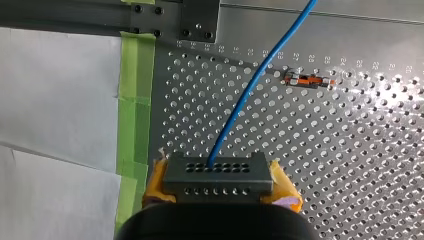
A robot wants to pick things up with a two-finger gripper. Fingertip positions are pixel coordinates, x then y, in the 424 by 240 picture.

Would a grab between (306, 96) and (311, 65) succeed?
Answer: Yes

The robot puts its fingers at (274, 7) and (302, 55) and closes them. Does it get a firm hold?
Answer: No

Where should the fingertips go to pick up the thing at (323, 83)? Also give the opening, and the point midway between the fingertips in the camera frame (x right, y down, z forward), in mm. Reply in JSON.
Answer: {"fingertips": [[306, 98], [310, 63]], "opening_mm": 32, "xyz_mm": [88, -44, 279]}

